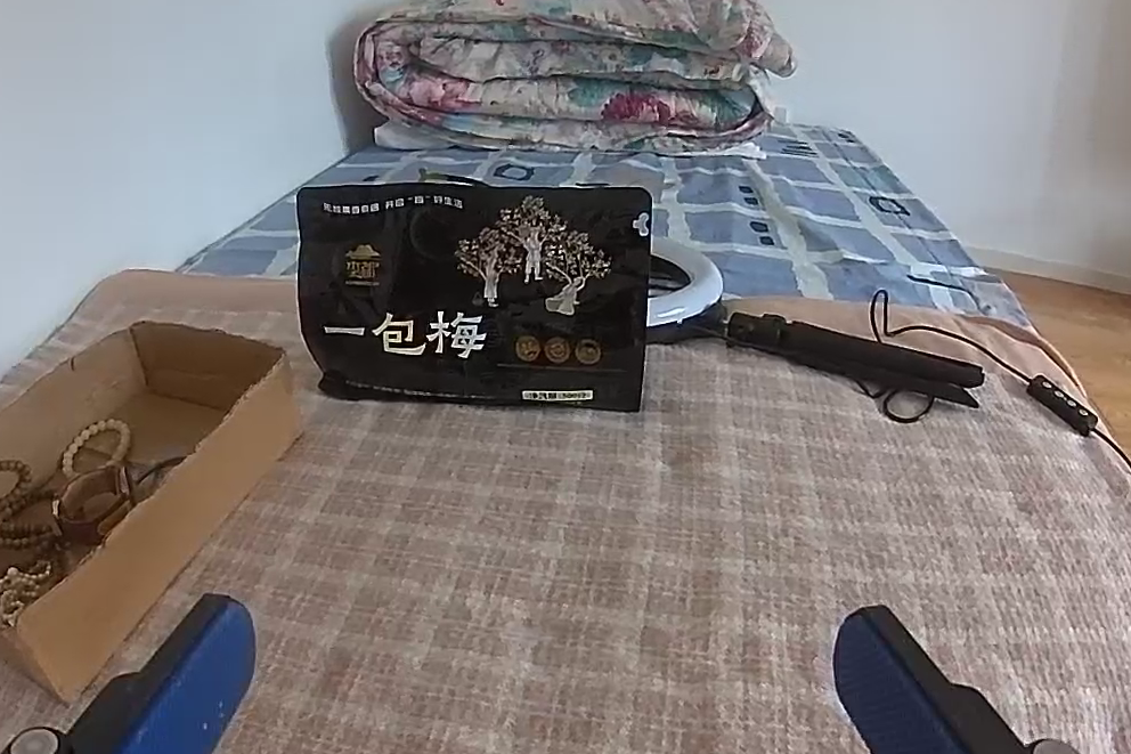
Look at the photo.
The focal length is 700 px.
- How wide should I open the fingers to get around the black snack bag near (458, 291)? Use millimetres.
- ~146 millimetres
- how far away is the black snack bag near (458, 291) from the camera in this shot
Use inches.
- ~18 inches
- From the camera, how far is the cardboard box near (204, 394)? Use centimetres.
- ~47 centimetres
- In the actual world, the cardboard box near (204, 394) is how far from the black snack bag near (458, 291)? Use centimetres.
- ~20 centimetres
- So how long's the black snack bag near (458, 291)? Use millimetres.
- ~231 millimetres
